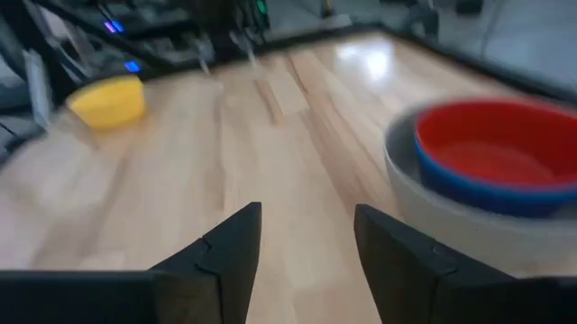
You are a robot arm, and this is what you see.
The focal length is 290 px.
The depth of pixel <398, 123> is 24.7cm.
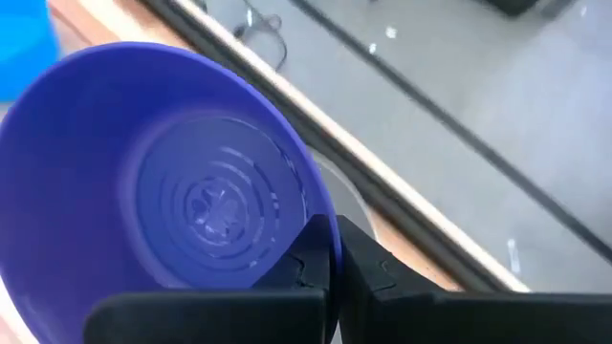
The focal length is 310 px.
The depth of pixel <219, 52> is 27.1cm.
